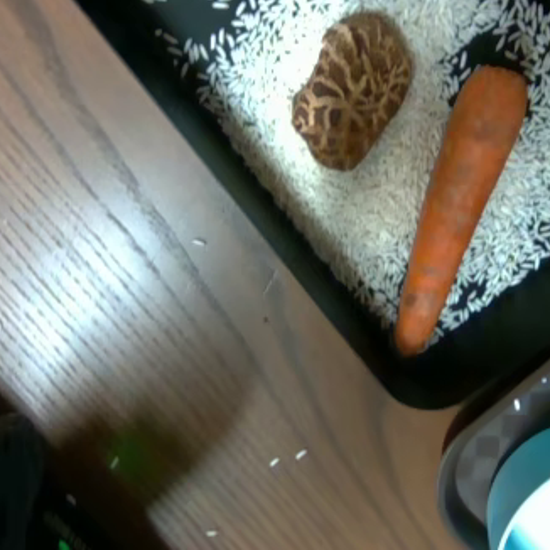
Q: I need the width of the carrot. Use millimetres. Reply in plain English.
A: I'd say 24 millimeters.
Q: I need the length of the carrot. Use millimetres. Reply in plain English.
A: 129 millimeters, roughly.
